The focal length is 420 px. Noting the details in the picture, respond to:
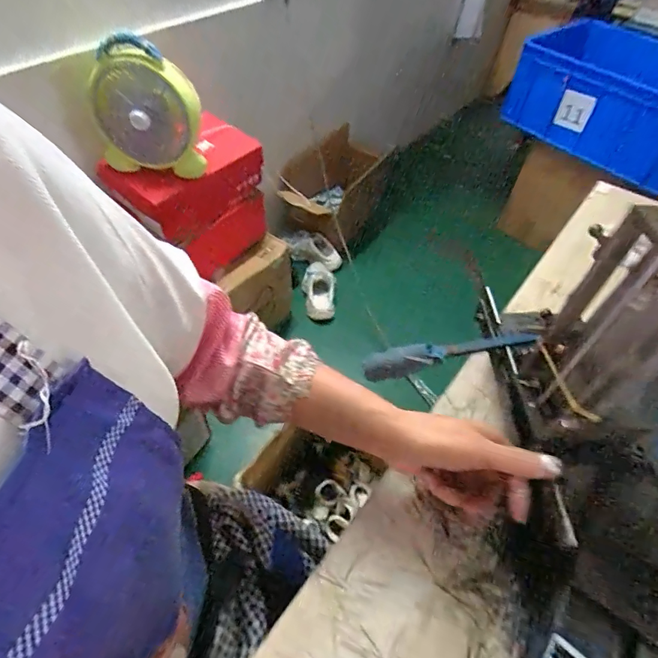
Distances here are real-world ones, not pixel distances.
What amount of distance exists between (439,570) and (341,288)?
1227 mm

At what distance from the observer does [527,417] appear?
361 mm

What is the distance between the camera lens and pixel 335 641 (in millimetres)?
334

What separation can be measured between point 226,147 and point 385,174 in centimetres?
44.9

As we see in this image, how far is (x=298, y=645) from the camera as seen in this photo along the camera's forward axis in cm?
33.1

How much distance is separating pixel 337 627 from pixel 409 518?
10.6cm

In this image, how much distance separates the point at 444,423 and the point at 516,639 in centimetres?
17.7

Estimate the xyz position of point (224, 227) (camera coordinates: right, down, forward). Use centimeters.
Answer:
(-28.9, -28.1, 117.0)

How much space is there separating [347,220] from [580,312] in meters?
1.172

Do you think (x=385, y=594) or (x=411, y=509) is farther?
(x=411, y=509)

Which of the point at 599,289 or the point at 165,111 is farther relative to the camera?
the point at 165,111

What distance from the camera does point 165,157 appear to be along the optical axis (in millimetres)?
915

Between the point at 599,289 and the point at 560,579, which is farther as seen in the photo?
the point at 560,579

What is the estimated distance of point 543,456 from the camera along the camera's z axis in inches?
12.60

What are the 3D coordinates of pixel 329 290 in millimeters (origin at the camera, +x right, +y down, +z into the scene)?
(1, -128, 1406)

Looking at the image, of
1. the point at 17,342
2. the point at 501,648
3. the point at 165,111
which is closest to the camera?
the point at 17,342

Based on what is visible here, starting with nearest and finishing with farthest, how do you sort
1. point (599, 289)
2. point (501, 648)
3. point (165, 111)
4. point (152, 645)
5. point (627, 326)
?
point (152, 645), point (627, 326), point (599, 289), point (501, 648), point (165, 111)

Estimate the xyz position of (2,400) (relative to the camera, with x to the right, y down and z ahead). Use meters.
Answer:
(-0.126, 0.028, 0.164)

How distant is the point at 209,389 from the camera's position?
0.361m

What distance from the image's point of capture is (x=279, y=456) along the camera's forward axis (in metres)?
1.022

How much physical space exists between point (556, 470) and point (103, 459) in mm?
300

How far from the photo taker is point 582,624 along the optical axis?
0.321 m

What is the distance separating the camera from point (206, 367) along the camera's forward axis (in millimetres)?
359
